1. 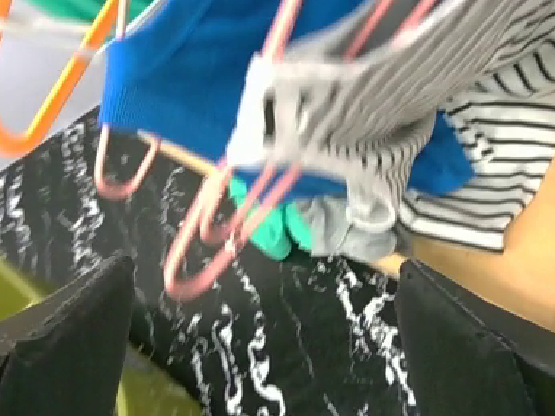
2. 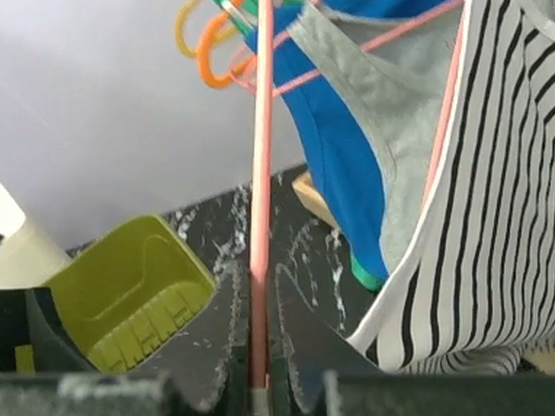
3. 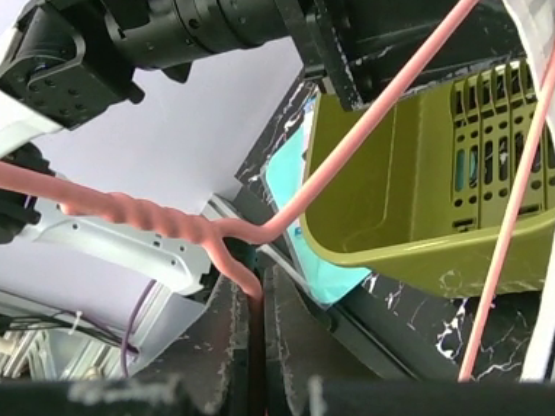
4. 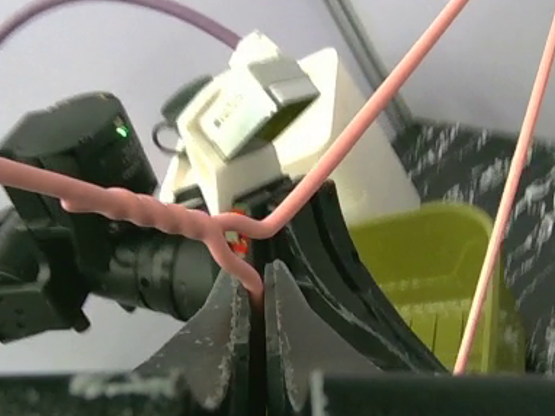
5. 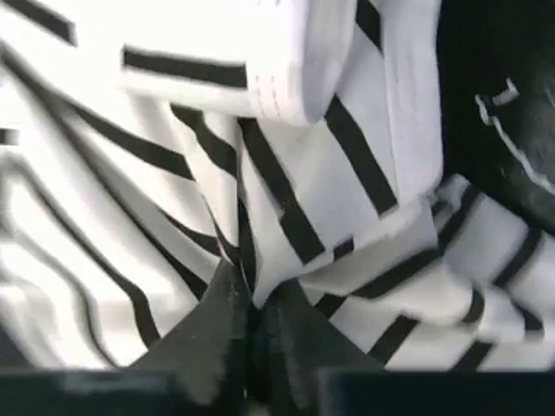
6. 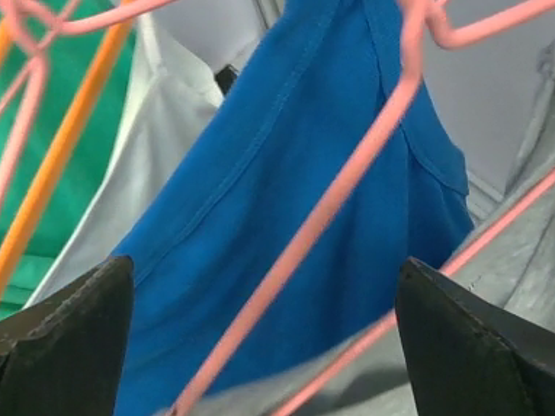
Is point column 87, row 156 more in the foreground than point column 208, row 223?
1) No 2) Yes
1
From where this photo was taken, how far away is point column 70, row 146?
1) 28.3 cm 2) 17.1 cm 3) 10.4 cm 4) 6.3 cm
1
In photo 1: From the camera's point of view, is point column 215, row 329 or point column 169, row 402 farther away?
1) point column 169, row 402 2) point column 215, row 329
2
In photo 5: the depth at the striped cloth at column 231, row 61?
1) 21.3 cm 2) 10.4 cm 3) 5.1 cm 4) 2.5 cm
2
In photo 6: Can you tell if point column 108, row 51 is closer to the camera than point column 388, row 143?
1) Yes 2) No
2
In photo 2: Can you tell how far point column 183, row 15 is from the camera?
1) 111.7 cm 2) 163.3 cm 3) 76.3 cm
3
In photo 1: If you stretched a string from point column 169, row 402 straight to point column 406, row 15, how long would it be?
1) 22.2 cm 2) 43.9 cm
2
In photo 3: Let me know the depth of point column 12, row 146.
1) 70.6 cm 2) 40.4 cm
2
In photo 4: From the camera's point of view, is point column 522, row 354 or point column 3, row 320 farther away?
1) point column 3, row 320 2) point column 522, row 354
2
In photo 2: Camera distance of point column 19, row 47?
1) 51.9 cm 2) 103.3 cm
2
